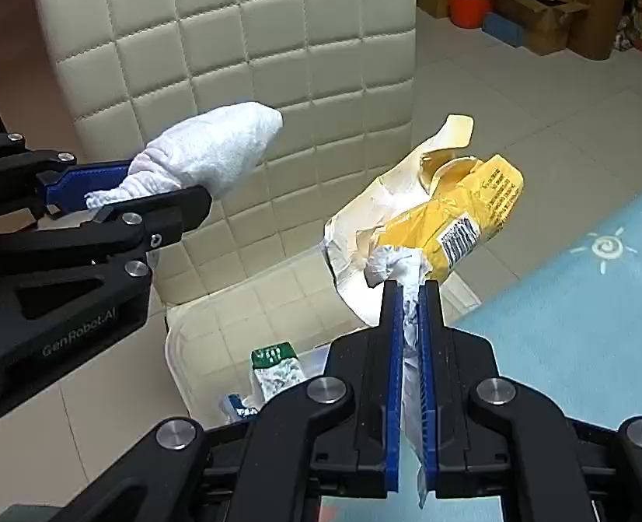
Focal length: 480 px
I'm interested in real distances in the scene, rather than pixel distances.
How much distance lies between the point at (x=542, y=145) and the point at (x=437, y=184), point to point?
About 154.8 centimeters
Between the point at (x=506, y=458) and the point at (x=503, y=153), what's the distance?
About 156.3 centimeters
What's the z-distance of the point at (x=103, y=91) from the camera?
About 40.7 centimeters
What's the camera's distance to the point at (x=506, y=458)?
About 7.0 centimeters
